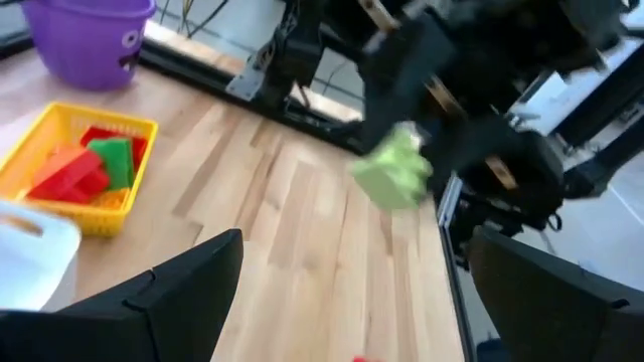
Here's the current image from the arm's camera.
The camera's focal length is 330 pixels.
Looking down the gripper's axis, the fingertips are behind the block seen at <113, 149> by 24.6 centimetres.
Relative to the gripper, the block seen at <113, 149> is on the left.
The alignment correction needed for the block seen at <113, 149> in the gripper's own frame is 24.2 centimetres left and 2.9 centimetres down.
